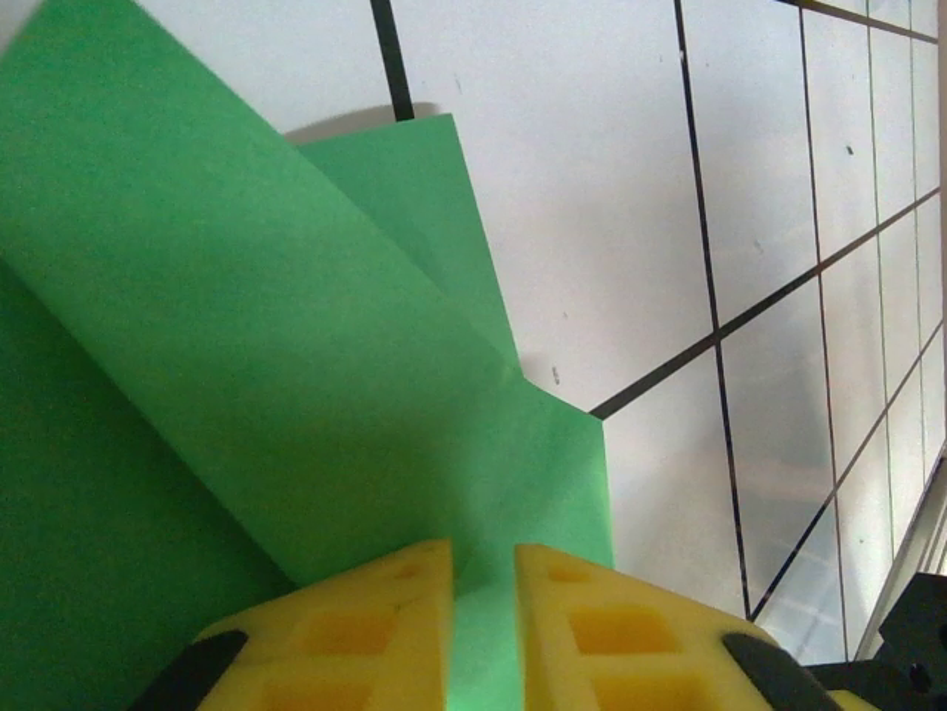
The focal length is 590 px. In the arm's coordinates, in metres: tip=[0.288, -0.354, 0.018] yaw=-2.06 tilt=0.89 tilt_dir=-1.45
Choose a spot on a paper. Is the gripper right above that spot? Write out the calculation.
Paper: pixel (296, 371)
Spot straight below the gripper: (463, 566)
Gap right in the picture: about -0.029 m
Gap up in the picture: about 0.032 m
Picture right, in the arm's axes = (cos(yaw), sin(yaw)) = (cos(-2.06), sin(-2.06)) = (-0.470, -0.883)
Picture up, in the arm's axes = (-sin(yaw), cos(yaw)) = (0.883, -0.470)
Move = gap right * picture right + gap up * picture up = -0.029 * (-0.470, -0.883) + 0.032 * (0.883, -0.470) = (0.042, 0.011) m
Goal = tip + move = (0.288, -0.354) + (0.042, 0.011) = (0.330, -0.343) m
Length of the move = sqrt(0.042^2 + 0.011^2) = 0.043 m
Lined up (within 0.02 m)? 0.043 >= 0.02, so no
